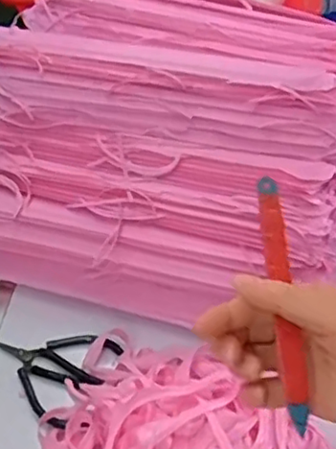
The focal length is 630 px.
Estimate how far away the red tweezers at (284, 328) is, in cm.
36.8
